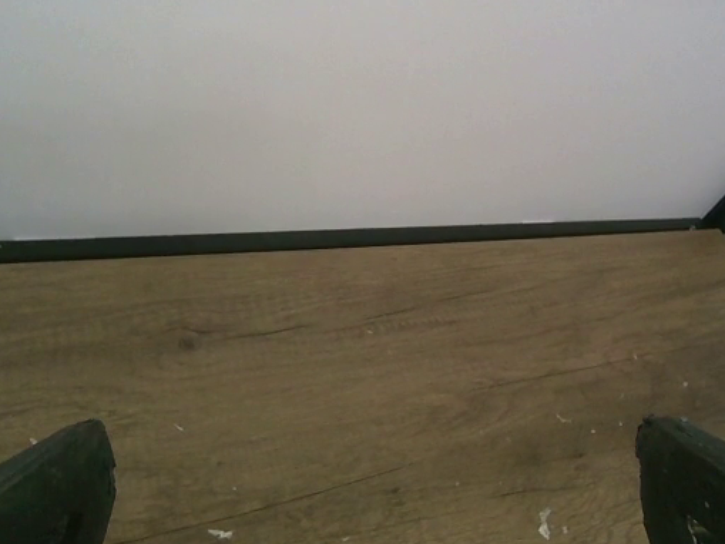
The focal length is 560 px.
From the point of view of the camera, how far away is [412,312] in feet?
1.721

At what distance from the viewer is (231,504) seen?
0.372 meters

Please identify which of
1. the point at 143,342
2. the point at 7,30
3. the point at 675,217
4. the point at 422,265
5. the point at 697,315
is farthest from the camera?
the point at 675,217

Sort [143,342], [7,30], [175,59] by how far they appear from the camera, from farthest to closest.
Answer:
[143,342] > [175,59] > [7,30]

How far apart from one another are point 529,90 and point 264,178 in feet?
0.885

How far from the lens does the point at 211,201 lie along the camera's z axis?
51.9 centimetres

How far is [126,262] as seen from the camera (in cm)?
47.6

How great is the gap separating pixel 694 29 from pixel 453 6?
0.908ft

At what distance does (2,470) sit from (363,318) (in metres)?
0.433

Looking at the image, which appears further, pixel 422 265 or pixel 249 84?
pixel 422 265

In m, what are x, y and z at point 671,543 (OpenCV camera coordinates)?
(0.047, 0.041, 0.084)

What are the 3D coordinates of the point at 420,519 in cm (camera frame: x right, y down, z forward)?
(4.1, 17.4, 39.8)

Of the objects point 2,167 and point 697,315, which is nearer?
point 2,167

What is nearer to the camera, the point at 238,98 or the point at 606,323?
the point at 238,98

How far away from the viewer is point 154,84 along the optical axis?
414 millimetres

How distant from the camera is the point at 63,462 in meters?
0.082

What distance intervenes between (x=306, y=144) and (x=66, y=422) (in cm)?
29.0

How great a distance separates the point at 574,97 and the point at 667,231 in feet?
1.064

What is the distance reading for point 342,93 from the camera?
47.2 centimetres

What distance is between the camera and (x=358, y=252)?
559 mm

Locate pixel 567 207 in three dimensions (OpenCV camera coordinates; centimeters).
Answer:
(26.2, -8.3, 70.7)

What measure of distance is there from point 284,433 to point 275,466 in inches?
1.00

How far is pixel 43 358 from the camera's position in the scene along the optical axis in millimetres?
402
